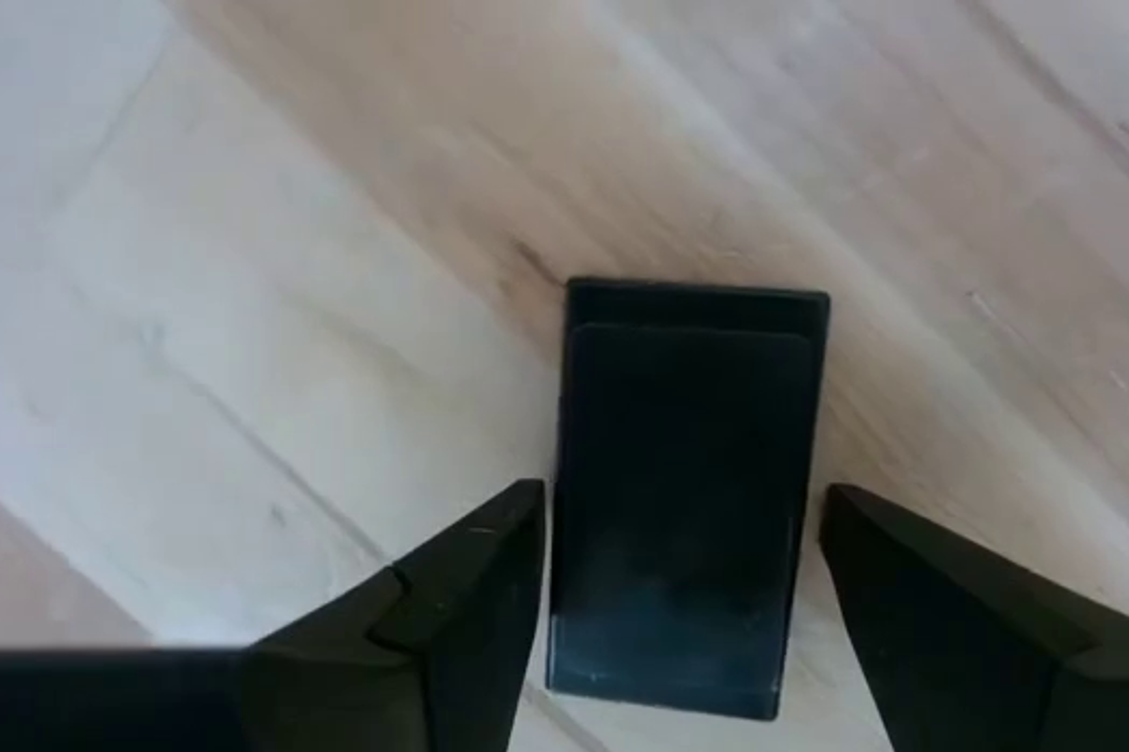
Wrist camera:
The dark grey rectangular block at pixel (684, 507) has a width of 37 millimeters.
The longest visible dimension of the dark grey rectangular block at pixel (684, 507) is 65 millimeters.
